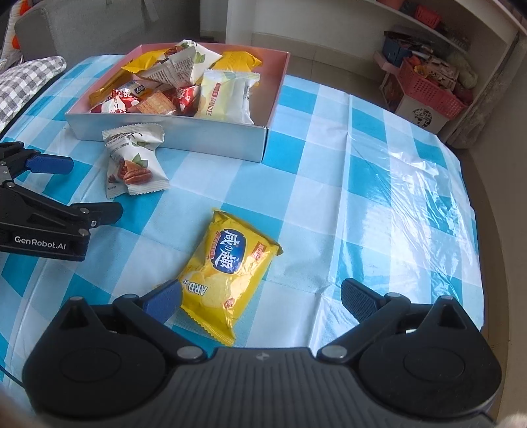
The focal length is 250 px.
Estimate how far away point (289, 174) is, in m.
0.24
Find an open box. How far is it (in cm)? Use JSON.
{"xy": [171, 135], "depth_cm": 22.3}
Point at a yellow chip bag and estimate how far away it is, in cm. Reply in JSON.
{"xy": [224, 273], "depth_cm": 16.3}
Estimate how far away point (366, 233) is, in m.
0.22
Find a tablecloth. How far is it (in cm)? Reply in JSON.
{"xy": [378, 184], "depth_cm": 25.2}
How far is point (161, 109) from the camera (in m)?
0.24
